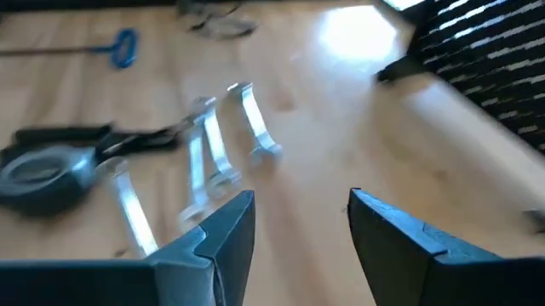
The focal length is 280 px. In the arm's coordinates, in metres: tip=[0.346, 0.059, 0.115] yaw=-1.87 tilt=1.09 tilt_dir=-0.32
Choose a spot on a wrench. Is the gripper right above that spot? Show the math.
Wrench: pixel (267, 148)
Where the gripper would land: (282, 295)
Error right in the image ~ -0.016 m
Error up in the image ~ 0.148 m
Image right, in the arm's axes = (cos(yaw), sin(yaw)) = (cos(-1.87), sin(-1.87)) = (-0.295, -0.956)
Image up, in the arm's axes = (-sin(yaw), cos(yaw)) = (0.956, -0.295)
Move = error right * image right + error up * image up = -0.016 * (-0.295, -0.956) + 0.148 * (0.956, -0.295) = (0.146, -0.028) m
Goal = tip + move = (0.346, 0.059) + (0.146, -0.028) = (0.492, 0.031) m
Distance to move = sqrt(0.146**2 + (-0.028)**2) = 0.149 m
Lined up (within 0.02 m)? 0.149 >= 0.02, so no
